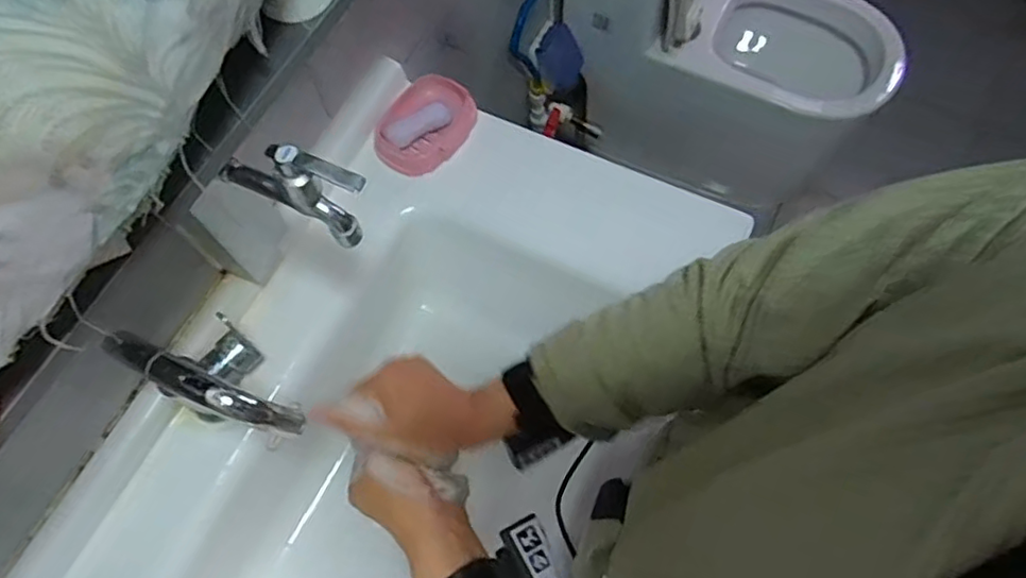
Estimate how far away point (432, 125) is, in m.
0.787
